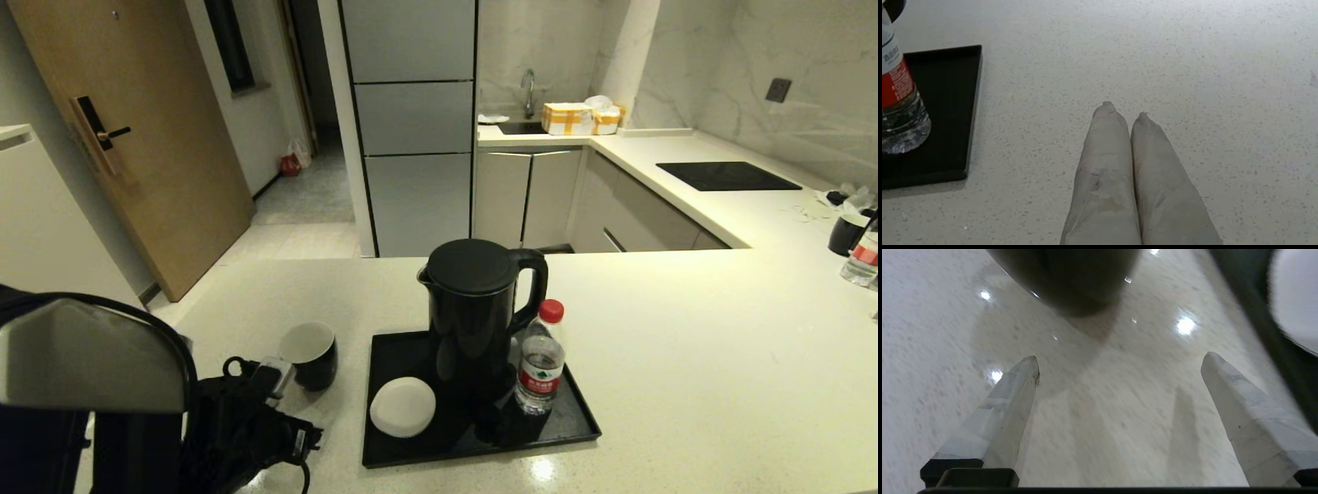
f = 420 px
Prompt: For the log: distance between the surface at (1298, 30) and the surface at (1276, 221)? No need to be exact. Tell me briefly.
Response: Roughly 36 cm.

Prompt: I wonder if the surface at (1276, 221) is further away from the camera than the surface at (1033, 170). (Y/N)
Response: N

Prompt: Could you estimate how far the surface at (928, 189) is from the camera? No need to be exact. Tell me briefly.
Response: Approximately 41 cm.

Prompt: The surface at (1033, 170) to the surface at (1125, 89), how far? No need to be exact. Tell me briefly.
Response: Roughly 17 cm in a straight line.

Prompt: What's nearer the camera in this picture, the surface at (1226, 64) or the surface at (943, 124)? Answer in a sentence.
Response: The surface at (943, 124) is closer.

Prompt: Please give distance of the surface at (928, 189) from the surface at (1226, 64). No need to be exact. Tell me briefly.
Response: Looks like 39 cm.

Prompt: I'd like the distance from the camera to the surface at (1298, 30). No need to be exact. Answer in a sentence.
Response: Its depth is about 62 cm.

